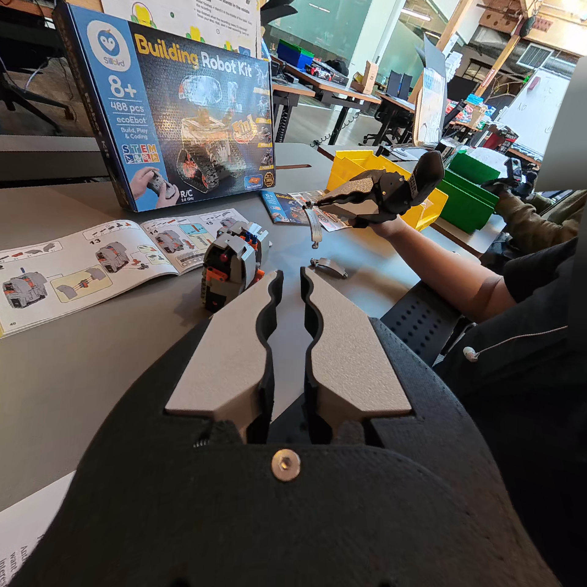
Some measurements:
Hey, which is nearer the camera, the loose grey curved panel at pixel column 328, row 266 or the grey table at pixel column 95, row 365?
The grey table

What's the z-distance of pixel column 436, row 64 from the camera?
1232 mm

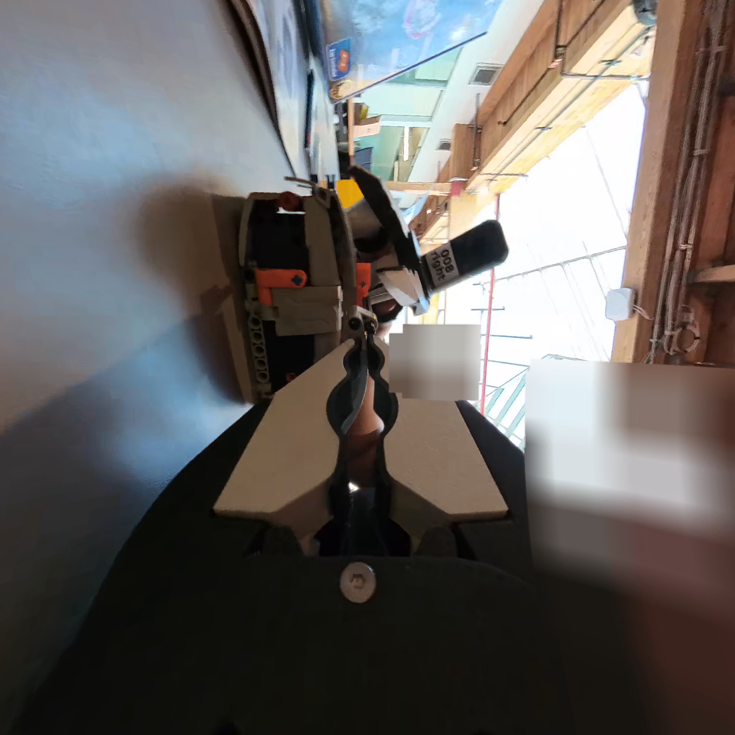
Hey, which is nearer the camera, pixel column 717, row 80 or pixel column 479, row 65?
Pixel column 717, row 80

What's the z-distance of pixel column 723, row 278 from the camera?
2025 mm

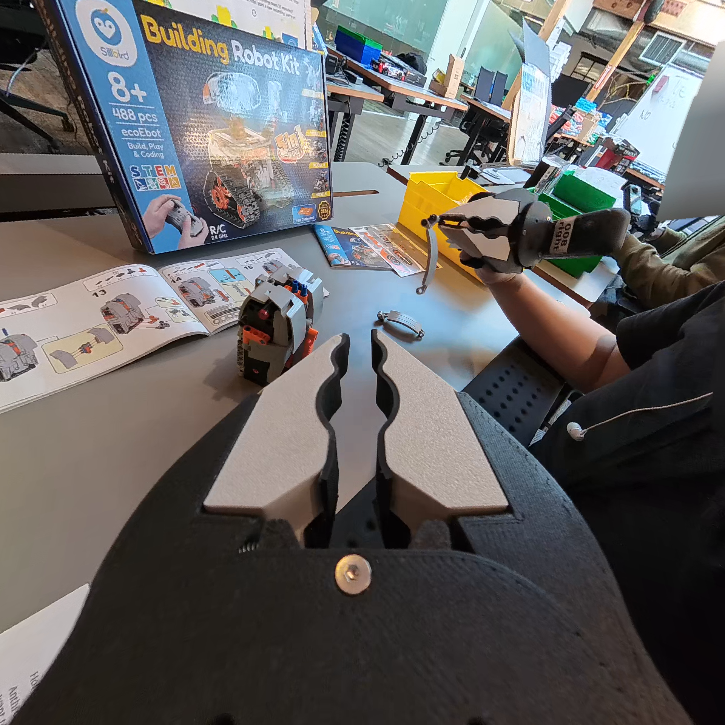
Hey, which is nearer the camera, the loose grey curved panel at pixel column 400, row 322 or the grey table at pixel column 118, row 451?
The grey table

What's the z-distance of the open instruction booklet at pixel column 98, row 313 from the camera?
310 mm

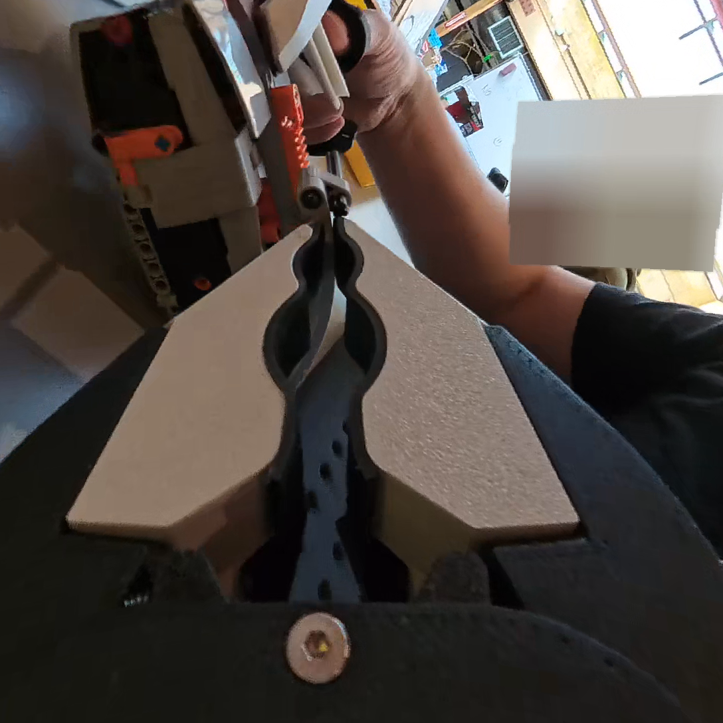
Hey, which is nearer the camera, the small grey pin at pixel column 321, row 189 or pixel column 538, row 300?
The small grey pin at pixel column 321, row 189

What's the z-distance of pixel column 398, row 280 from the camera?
107 mm

